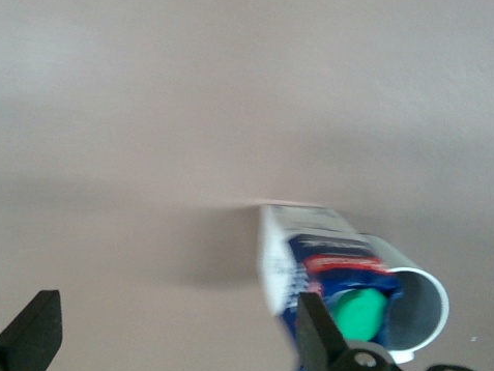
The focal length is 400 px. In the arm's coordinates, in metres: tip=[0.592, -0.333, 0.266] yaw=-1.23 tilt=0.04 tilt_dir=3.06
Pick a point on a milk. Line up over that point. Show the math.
Milk: pixel (325, 274)
Going straight down, the gripper lands at: (199, 189)
Offset right in the picture ≈ 0.089 m
Offset up in the picture ≈ -0.025 m
Picture right, in the arm's axes = (cos(yaw), sin(yaw)) = (cos(-1.23), sin(-1.23)) = (0.334, -0.942)
Picture up, in the arm's axes = (-sin(yaw), cos(yaw)) = (0.942, 0.334)
Move = offset right × picture right + offset up × picture up = 0.089 × (0.334, -0.942) + (-0.025) × (0.942, 0.334) = (0.006, -0.092) m
Target = tip + move = (0.592, -0.333) + (0.006, -0.092) = (0.598, -0.425) m
Distance to move = √(0.006² + (-0.092)²) = 0.092 m
Lined up before moving (within 0.02 m)? 0.092 ≥ 0.02, so no
